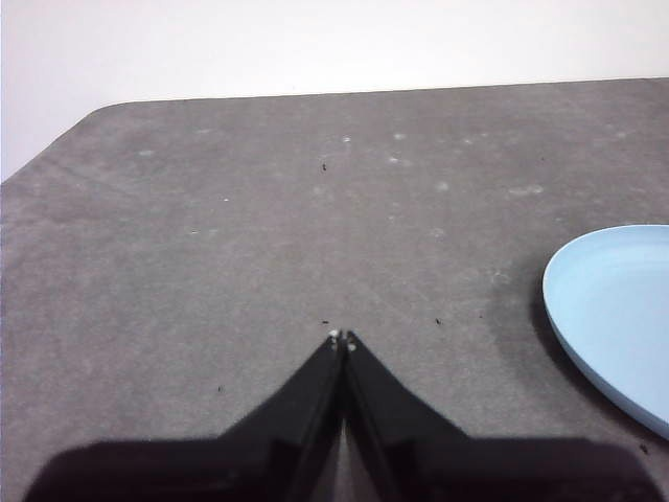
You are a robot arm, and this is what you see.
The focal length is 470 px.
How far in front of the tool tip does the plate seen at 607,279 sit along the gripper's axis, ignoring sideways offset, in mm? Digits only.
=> 197
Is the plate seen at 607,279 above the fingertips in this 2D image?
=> Yep
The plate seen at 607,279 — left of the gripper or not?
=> Nope
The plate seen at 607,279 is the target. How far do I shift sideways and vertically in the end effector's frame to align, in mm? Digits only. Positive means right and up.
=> (182, -62)
